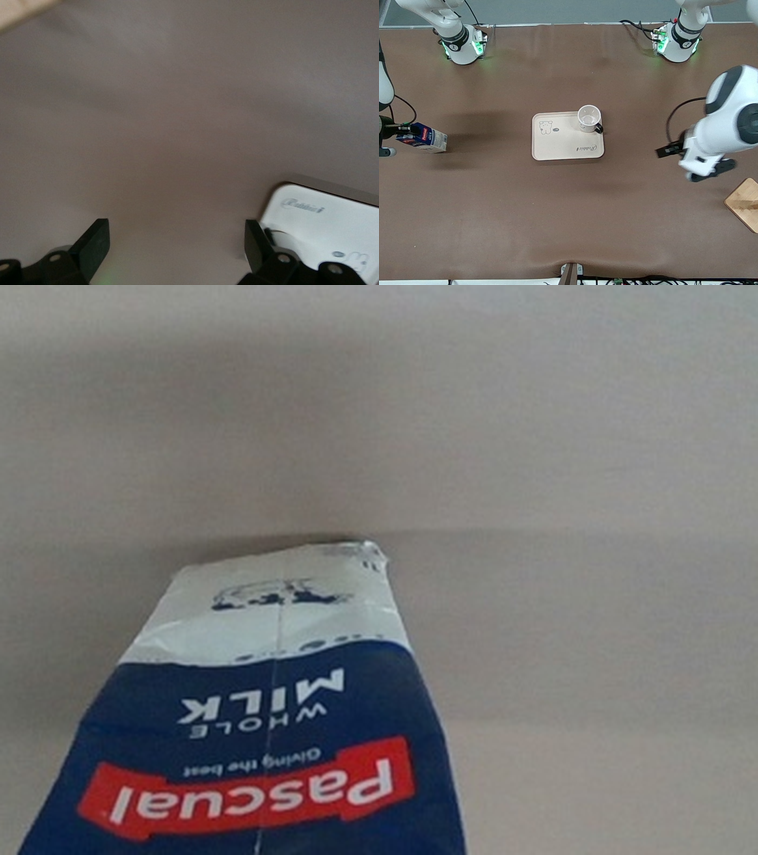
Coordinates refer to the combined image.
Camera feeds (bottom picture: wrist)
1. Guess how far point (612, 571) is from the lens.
33 centimetres
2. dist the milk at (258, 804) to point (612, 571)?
23 centimetres
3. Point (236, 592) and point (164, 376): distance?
11 centimetres
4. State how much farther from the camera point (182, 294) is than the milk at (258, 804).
17 centimetres
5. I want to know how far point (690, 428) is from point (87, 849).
26 centimetres
